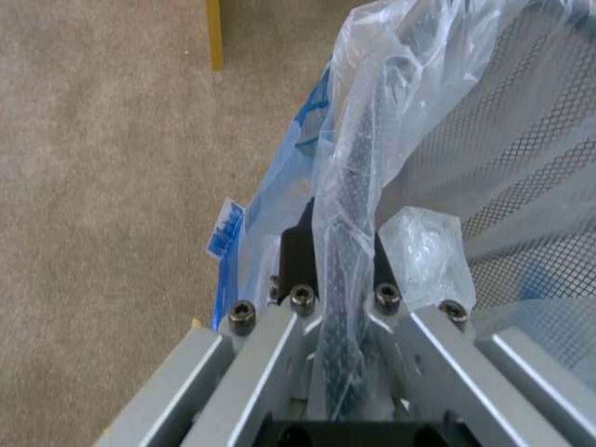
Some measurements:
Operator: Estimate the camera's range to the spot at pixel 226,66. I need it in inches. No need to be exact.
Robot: It's 25 in away.
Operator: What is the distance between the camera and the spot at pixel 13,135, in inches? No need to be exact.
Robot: Somewhere near 21 in.
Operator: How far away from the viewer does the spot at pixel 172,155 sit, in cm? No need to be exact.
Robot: The depth is 55 cm.
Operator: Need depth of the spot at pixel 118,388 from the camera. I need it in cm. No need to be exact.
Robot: It's 41 cm away.
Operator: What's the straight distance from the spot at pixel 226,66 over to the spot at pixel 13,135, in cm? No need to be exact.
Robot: Around 39 cm, point to point.
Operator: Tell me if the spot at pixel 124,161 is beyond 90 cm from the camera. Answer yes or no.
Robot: No
